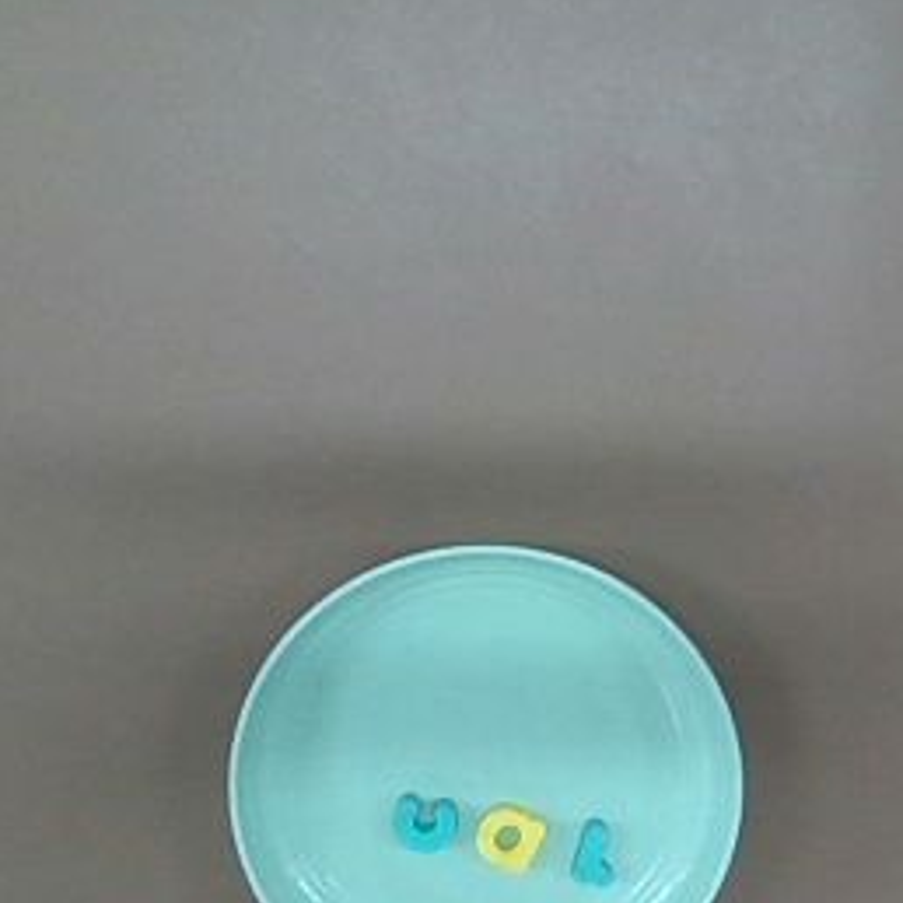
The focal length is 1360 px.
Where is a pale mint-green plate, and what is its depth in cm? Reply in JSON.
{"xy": [481, 673], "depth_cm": 53.7}
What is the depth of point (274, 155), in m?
0.506
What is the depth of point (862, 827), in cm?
55.8
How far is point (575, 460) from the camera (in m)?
0.529
